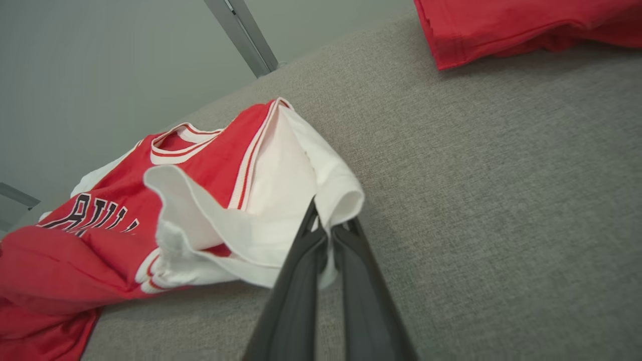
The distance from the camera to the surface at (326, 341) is 0.12 meters.
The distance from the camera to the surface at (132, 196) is 0.23 meters.
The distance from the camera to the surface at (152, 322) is 0.16 meters.
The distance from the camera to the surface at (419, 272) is 0.12 meters.
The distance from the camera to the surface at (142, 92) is 0.62 meters.
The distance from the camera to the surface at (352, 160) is 0.17 meters.
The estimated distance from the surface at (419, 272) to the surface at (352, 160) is 0.08 meters.
